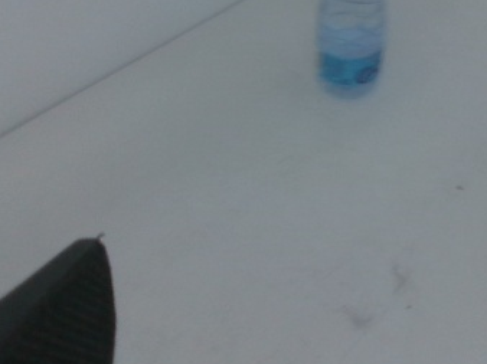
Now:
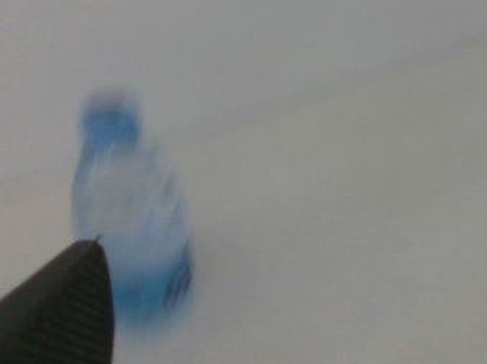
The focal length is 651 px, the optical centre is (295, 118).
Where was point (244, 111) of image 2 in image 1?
[196, 29]
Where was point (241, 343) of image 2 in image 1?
[234, 238]
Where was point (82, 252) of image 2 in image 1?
on the gripper
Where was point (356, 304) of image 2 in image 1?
[315, 196]
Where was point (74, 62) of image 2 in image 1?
[46, 22]
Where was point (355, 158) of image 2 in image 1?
[299, 68]
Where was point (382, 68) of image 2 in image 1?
out of view
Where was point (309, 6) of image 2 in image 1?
out of view
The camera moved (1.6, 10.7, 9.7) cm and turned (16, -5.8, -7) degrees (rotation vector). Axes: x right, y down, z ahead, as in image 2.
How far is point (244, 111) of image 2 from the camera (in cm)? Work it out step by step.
Match in image 1: (196, 29)
Lens distortion: small
Without the rotation = (196, 29) rotated by (-16, 5.8, 7) degrees = (263, 204)
Parallax in y = 204 - 111 = 93 px
Pixels from centre = 204 - 118 = 86 px
Depth = (focal length * move down - pixels from centre * move ahead) / parallax = (651 * 10.7 - 86 * 9.7) / 93 = (6965.7 - 834.2) / 93 = 6131.5 / 93 = 65.9 cm
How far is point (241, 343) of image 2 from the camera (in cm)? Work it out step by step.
Match in image 1: (234, 238)
Lens distortion: small
Without the rotation = (234, 238) rotated by (-16, 5.8, 7) degrees = (270, 435)
Parallax in y = 435 - 343 = 92 px
Pixels from centre = 435 - 118 = 317 px
Depth = (focal length * move down - pixels from centre * move ahead) / parallax = (651 * 10.7 - 317 * 9.7) / 92 = (6965.7 - 3074.9) / 92 = 3890.8 / 92 = 42.3 cm
